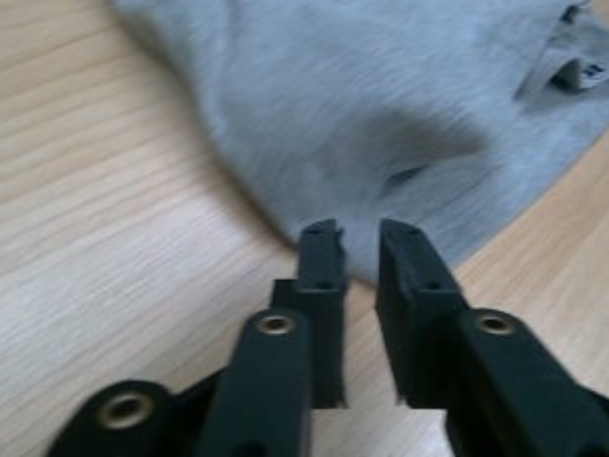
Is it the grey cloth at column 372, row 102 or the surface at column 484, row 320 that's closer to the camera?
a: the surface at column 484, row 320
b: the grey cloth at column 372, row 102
a: the surface at column 484, row 320
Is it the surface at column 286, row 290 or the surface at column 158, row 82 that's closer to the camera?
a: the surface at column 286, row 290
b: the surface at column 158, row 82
a: the surface at column 286, row 290
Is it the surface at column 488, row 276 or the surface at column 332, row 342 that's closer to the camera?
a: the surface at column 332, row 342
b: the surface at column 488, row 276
a: the surface at column 332, row 342
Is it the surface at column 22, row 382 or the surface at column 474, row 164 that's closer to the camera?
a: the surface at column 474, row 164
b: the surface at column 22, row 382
b: the surface at column 22, row 382
